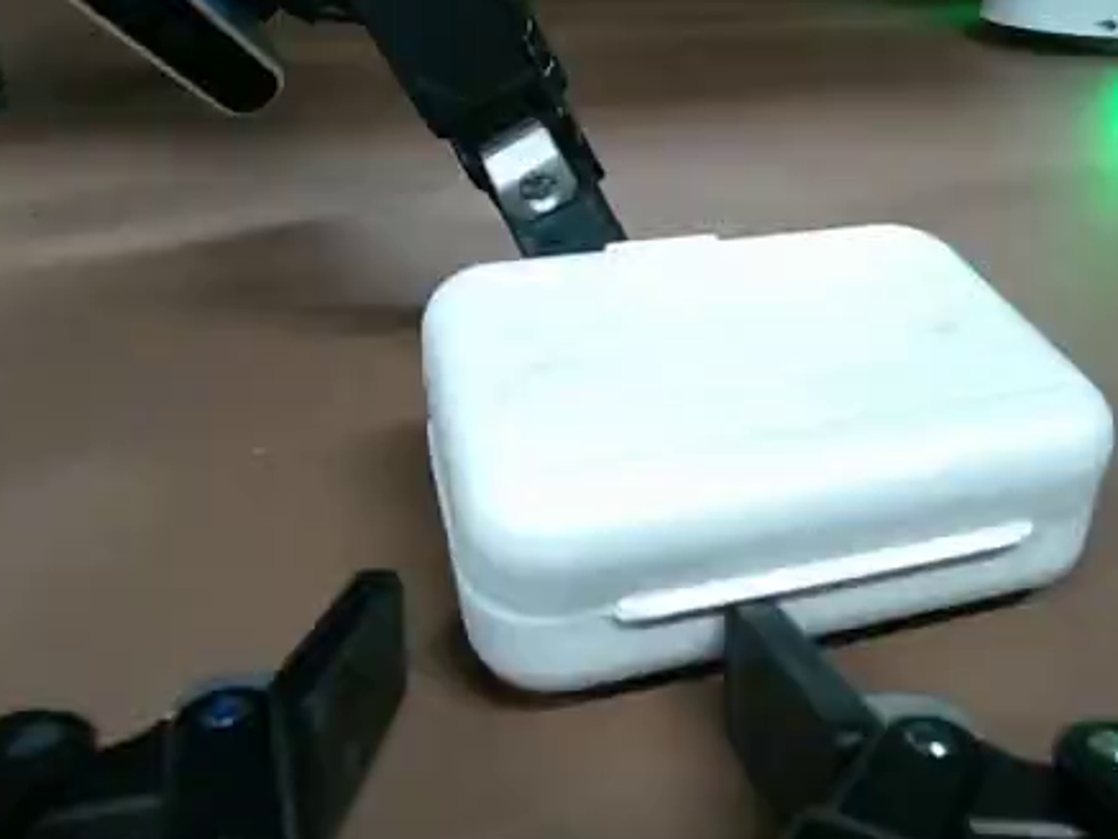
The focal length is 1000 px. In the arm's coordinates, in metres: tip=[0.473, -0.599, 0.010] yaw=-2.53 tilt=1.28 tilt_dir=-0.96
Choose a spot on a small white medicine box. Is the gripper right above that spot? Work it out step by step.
Small white medicine box: pixel (681, 428)
Spot straight below the gripper: (573, 617)
Gap right in the picture ≈ 0.017 m
Gap up in the picture ≈ 0.008 m
Picture right, in the arm's axes = (cos(yaw), sin(yaw)) = (cos(-2.53), sin(-2.53)) = (-0.819, -0.574)
Picture up, in the arm's axes = (-sin(yaw), cos(yaw)) = (0.574, -0.819)
Move = gap right · picture right + gap up · picture up = 0.017 · (-0.819, -0.574) + 0.008 · (0.574, -0.819) = (-0.009, -0.016) m
Target = tip + move = (0.473, -0.599) + (-0.009, -0.016) = (0.464, -0.615) m
Length of the move = √((-0.009)² + (-0.016)²) = 0.018 m
Lined up (within 0.02 m)? 0.018 < 0.02, so yes
